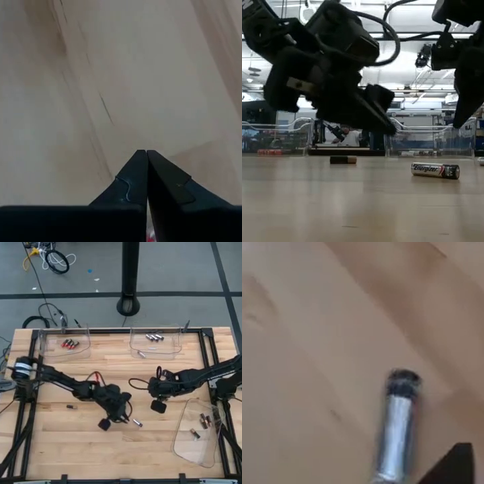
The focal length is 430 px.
point (x=450, y=482) camera range: 7.7 centimetres
point-to-point distance point (x=336, y=281)–point (x=482, y=300): 7.6 centimetres
far object point (x=302, y=347) vs the smooth silver-grey battery at (x=394, y=429): Point (x=302, y=347)
distance the smooth silver-grey battery at (x=394, y=429) to point (x=423, y=417): 1.6 centimetres
which nearer point (x=482, y=300) or point (x=423, y=417): Point (x=423, y=417)
measured depth of point (x=273, y=417): 18.3 centimetres
point (x=450, y=482) ↔ point (x=273, y=417) distance: 11.8 centimetres
point (x=336, y=281) distance to camera: 23.2 centimetres
